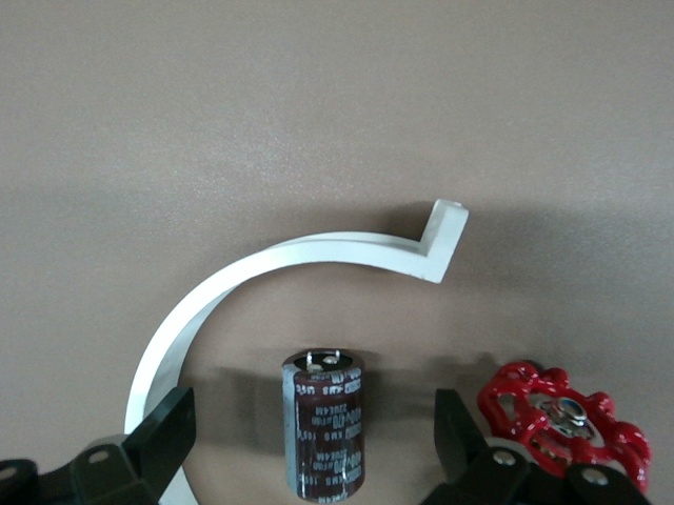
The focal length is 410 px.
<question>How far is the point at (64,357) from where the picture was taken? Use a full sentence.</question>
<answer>The z-distance from the camera to the point at (64,357) is 6.8 inches.</answer>
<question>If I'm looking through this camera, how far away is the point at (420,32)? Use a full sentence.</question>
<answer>The z-distance from the camera to the point at (420,32) is 5.9 inches.</answer>
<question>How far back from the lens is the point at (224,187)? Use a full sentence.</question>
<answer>As far as I can tell, the point at (224,187) is 6.3 inches from the camera.</answer>
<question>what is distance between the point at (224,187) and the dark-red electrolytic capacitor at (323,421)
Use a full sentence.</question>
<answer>The point at (224,187) and the dark-red electrolytic capacitor at (323,421) sit about 3.7 inches from each other.</answer>
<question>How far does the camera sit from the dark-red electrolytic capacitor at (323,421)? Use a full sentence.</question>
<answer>Looking through the camera, the dark-red electrolytic capacitor at (323,421) is about 5.4 inches away.</answer>
